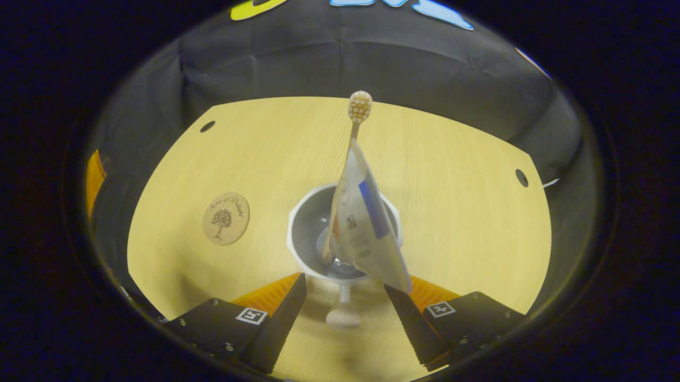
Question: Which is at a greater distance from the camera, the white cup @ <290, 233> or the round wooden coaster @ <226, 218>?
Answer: the round wooden coaster

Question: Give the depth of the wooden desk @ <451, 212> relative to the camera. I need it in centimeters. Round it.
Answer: roughly 21cm

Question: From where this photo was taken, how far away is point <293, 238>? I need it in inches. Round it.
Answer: roughly 4in

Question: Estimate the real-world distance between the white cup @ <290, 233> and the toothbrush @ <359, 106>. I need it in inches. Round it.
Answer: roughly 4in

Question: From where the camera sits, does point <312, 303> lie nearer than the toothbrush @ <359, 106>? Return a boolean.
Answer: false

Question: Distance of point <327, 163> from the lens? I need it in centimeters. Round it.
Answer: roughly 26cm

